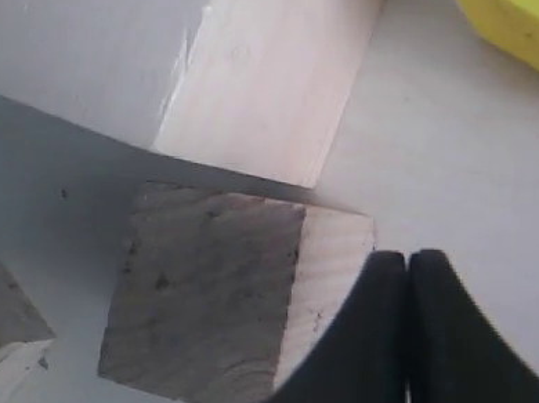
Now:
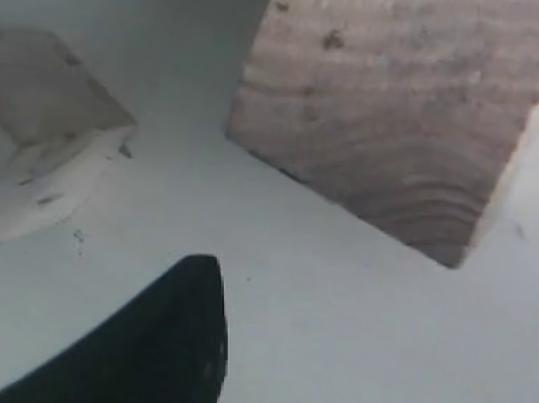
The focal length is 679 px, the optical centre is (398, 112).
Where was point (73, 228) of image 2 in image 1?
out of view
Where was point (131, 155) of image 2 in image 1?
[49, 366]
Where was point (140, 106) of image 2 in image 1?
[60, 324]
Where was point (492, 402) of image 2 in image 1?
out of view
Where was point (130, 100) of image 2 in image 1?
[53, 318]
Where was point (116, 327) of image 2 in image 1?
on the gripper
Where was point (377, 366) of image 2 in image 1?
out of view
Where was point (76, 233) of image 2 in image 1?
out of view
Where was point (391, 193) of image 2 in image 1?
[207, 378]
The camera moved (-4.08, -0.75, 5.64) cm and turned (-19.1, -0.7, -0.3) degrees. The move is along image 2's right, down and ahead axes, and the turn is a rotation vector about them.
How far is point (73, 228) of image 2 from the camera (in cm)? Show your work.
In image 1: out of view, so can't triangulate
Depth by eye ≈ 20.3 cm
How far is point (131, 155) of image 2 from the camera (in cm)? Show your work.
In image 1: (49, 366)
Lens distortion: small
With the camera's turn undone = (49, 366) rotated by (19.1, 0.7, 0.3) degrees = (80, 126)
Parallax in x = 80 - 131 = -51 px
Pixels from centre = 80 - 398 = -318 px
Depth = (focal length · move right - pixels from centre · move ahead) / parallax = (679 · (-4.08) - (-318) · 5.64) / (-51) = (-2770.32 - (-1793.52)) / (-51) = -976.8 / (-51) = 19.2 cm
